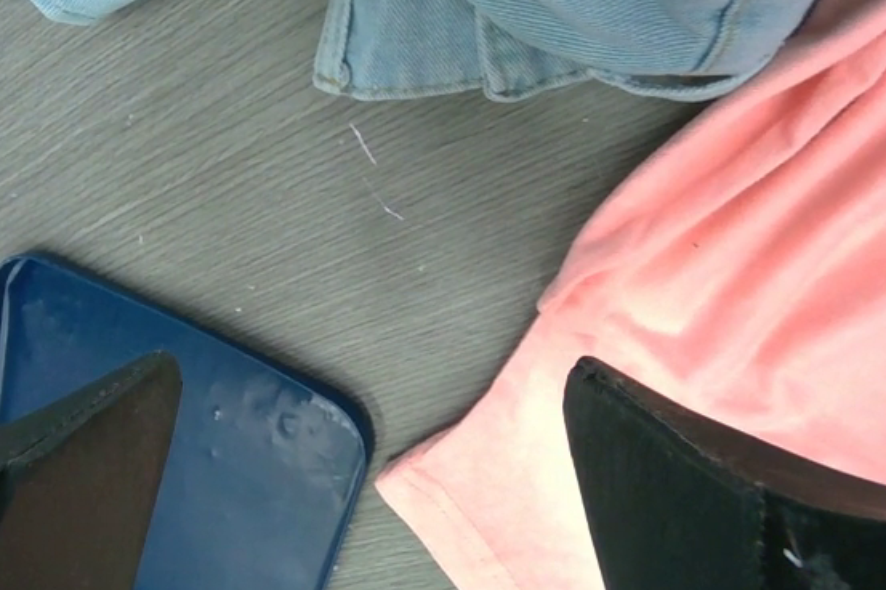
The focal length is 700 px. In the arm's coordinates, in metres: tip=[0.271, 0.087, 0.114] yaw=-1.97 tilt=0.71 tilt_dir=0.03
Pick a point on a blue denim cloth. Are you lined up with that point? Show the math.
Blue denim cloth: pixel (545, 10)
Where the gripper would land if it went straight down: (470, 273)
Gap right in the picture ~ 0.028 m
Gap up in the picture ~ 0.078 m
Picture right, in the arm's axes = (cos(yaw), sin(yaw)) = (cos(-1.97), sin(-1.97)) = (-0.389, -0.921)
Picture up, in the arm's axes = (-sin(yaw), cos(yaw)) = (0.921, -0.389)
Move = gap right * picture right + gap up * picture up = 0.028 * (-0.389, -0.921) + 0.078 * (0.921, -0.389) = (0.061, -0.056) m
New position = tip + move = (0.271, 0.087) + (0.061, -0.056) = (0.332, 0.031) m
Distance to move = sqrt(0.061**2 + (-0.056)**2) = 0.083 m
Lined up (within 0.02 m)? 0.083 >= 0.02, so no
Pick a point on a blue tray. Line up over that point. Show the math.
Blue tray: pixel (266, 462)
Where the gripper would land if it went straight down: (470, 273)
Gap right in the picture ~ -0.085 m
Gap up in the picture ~ -0.088 m
Picture right, in the arm's axes = (cos(yaw), sin(yaw)) = (cos(-1.97), sin(-1.97)) = (-0.389, -0.921)
Picture up, in the arm's axes = (-sin(yaw), cos(yaw)) = (0.921, -0.389)
Move = gap right * picture right + gap up * picture up = -0.085 * (-0.389, -0.921) + (-0.088) * (0.921, -0.389) = (-0.048, 0.113) m
New position = tip + move = (0.271, 0.087) + (-0.048, 0.113) = (0.223, 0.200) m
Distance to move = sqrt((-0.048)**2 + 0.113**2) = 0.123 m
Already lined up (within 0.02 m)? 0.123 >= 0.02, so no
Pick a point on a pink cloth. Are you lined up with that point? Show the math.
Pink cloth: pixel (814, 274)
Where the gripper would land if it went straight down: (470, 273)
Gap right in the picture ~ 0.104 m
Gap up in the picture ~ 0.008 m
Picture right, in the arm's axes = (cos(yaw), sin(yaw)) = (cos(-1.97), sin(-1.97)) = (-0.389, -0.921)
Picture up, in the arm's axes = (-sin(yaw), cos(yaw)) = (0.921, -0.389)
Move = gap right * picture right + gap up * picture up = 0.104 * (-0.389, -0.921) + 0.008 * (0.921, -0.389) = (-0.033, -0.099) m
New position = tip + move = (0.271, 0.087) + (-0.033, -0.099) = (0.238, -0.012) m
Distance to move = sqrt((-0.033)**2 + (-0.099)**2) = 0.104 m
Lined up (within 0.02 m)? 0.104 >= 0.02, so no
